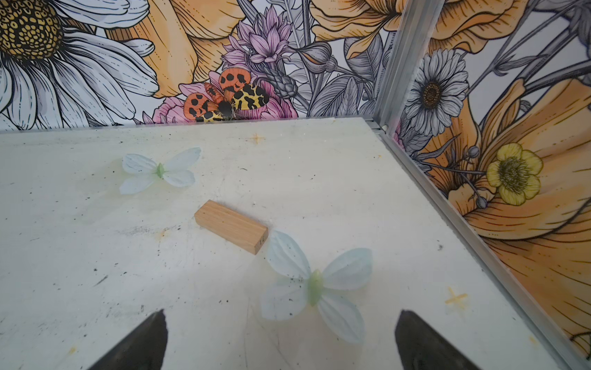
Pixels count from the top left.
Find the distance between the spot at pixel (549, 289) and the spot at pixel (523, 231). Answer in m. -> 0.057 m
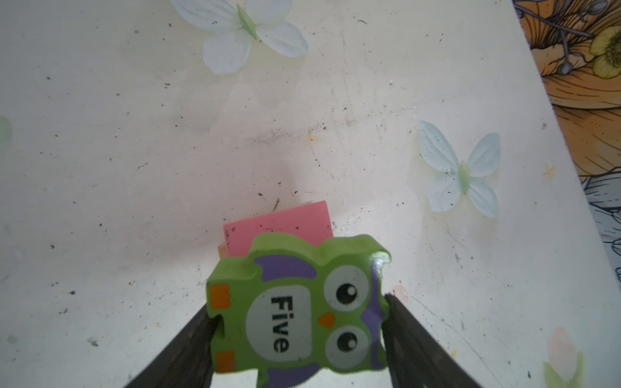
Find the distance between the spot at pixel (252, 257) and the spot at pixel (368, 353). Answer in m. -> 0.059 m
